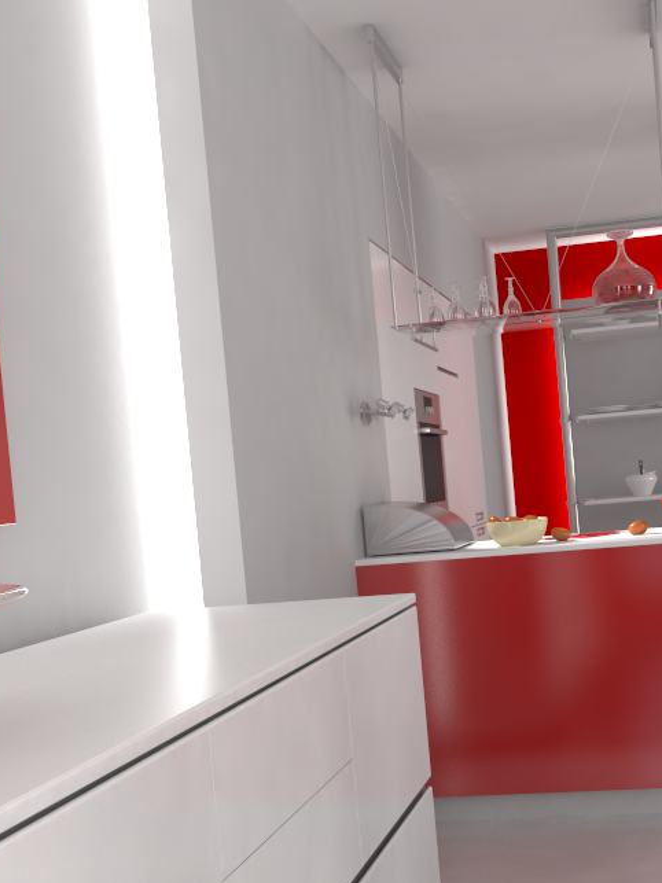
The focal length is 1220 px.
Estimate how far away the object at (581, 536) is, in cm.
424.0
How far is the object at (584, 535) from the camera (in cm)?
424.9
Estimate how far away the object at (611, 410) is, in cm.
736.1
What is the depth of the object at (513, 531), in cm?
403.7
